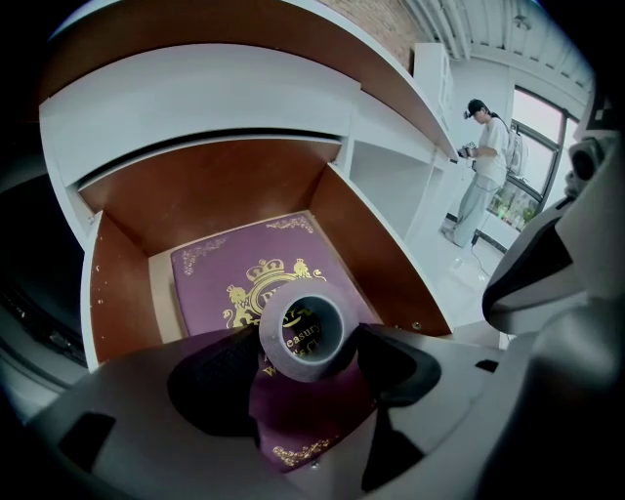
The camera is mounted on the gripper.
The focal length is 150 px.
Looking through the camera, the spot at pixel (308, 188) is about 210 millimeters away.
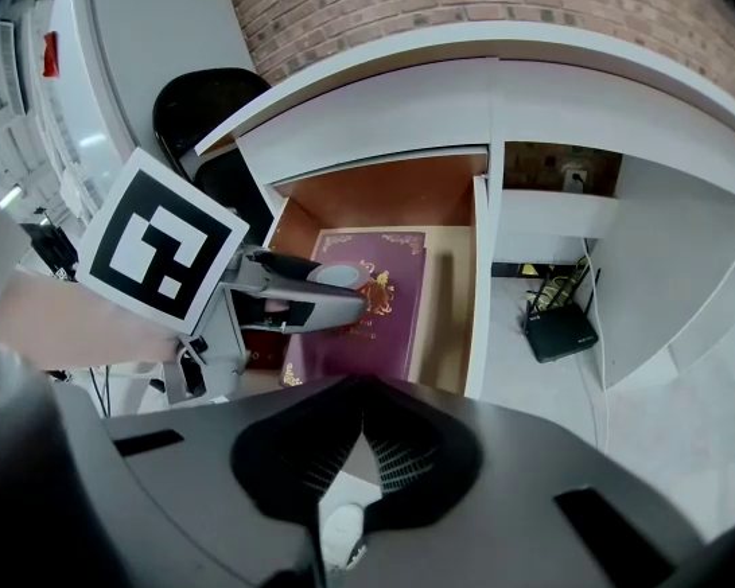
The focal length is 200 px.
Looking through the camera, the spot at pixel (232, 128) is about 146 millimeters away.
